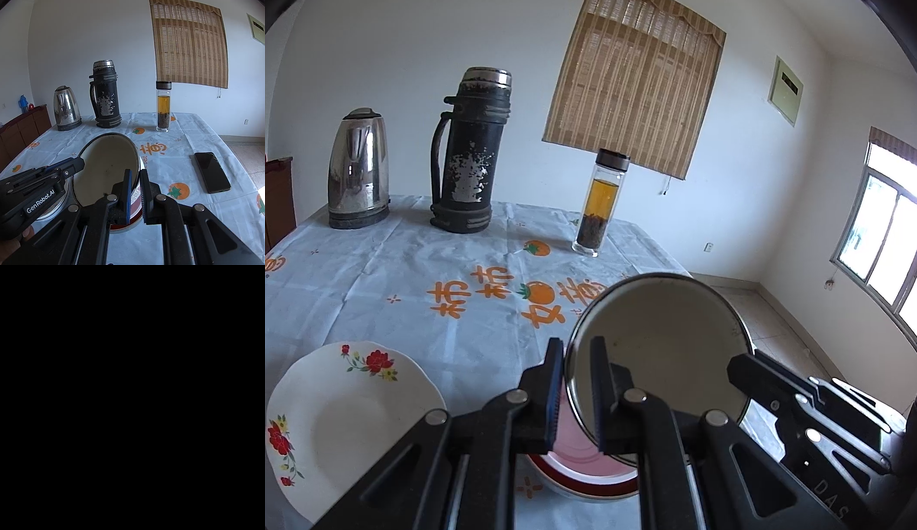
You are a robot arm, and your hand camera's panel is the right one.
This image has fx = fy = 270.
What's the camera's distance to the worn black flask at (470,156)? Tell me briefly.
Close to 16.4 in.

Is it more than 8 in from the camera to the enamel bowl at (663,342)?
no

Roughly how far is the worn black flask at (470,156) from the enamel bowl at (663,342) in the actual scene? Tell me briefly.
Around 17.6 in, point to point.

